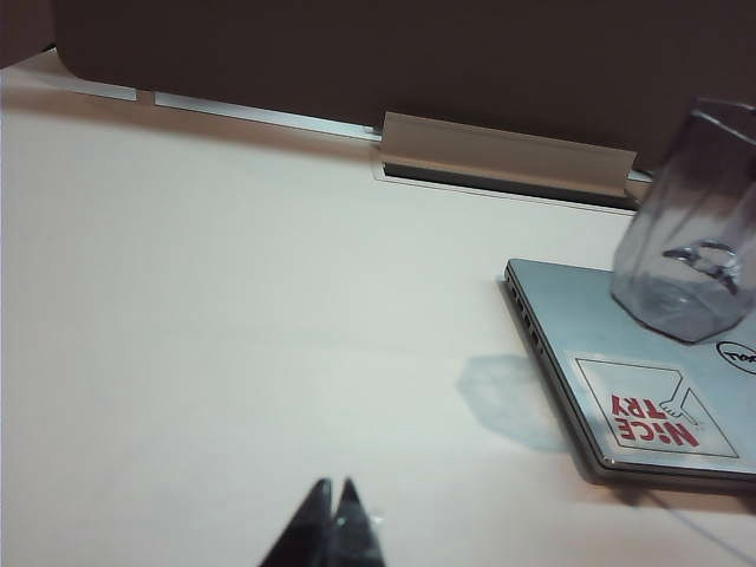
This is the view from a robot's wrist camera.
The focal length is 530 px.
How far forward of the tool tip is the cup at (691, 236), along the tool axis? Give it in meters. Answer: 0.163 m
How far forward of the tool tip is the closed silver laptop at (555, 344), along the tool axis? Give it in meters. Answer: 0.246 m
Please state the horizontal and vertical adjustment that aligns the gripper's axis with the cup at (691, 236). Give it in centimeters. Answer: 14.6 cm right; 2.1 cm down
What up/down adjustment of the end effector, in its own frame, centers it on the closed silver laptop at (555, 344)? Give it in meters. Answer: 0.140 m down
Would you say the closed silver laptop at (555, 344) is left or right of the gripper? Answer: right
